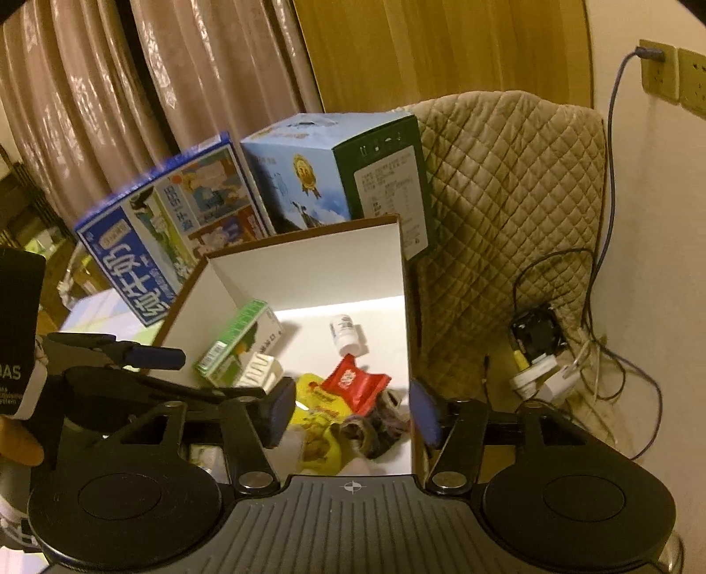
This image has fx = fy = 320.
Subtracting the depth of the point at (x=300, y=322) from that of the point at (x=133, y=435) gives -36.1 cm.
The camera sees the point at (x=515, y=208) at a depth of 51.3 cm.
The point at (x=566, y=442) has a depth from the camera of 6.7 cm.
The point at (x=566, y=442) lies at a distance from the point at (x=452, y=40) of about 55.7 cm.
